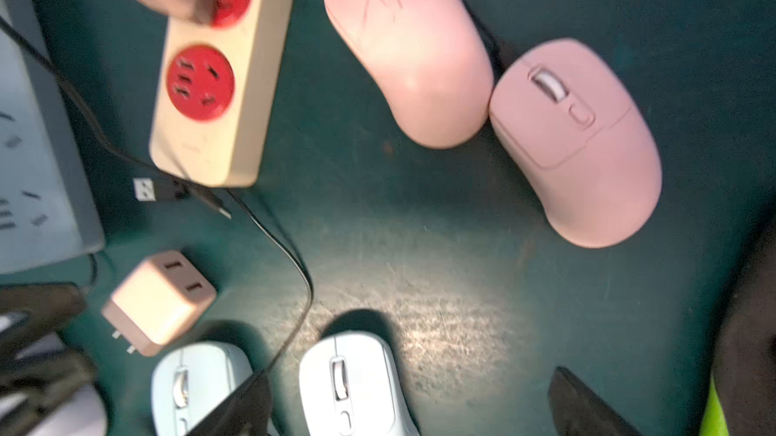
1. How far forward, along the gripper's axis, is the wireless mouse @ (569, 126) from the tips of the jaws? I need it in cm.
The wireless mouse @ (569, 126) is 8.8 cm ahead.
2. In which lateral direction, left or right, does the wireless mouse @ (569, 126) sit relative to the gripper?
The answer is right.
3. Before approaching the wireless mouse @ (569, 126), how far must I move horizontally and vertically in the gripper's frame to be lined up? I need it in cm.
It's 7.7 cm right and 6.5 cm up.
